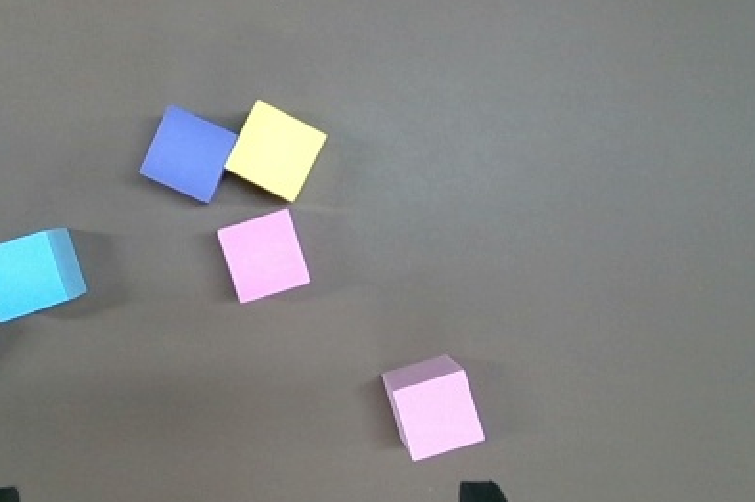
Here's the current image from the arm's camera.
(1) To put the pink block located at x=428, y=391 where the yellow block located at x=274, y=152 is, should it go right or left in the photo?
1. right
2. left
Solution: 2. left
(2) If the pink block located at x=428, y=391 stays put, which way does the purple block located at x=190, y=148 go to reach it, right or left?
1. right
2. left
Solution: 1. right
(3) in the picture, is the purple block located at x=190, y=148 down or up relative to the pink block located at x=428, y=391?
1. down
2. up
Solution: 2. up
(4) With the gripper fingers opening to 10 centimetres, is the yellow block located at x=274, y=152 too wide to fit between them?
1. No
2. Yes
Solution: 1. No
